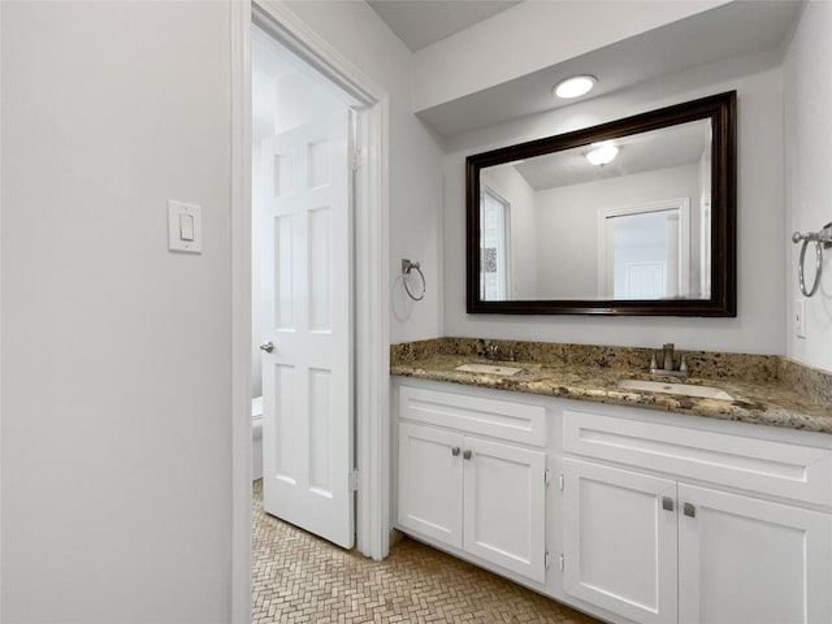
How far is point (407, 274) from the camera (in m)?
1.898
